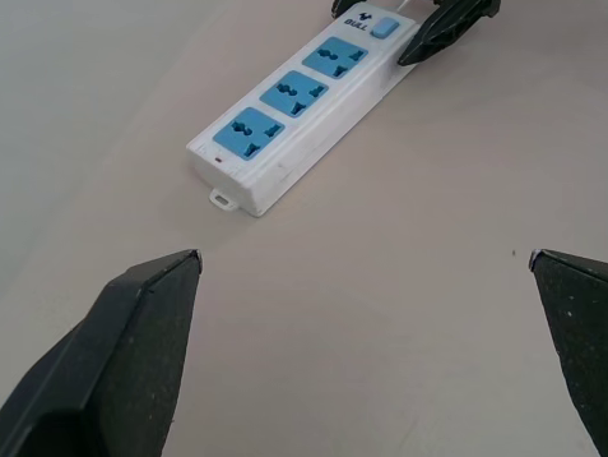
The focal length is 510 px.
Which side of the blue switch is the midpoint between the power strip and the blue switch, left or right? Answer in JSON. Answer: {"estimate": "left"}
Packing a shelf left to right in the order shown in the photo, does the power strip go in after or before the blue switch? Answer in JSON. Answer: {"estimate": "before"}
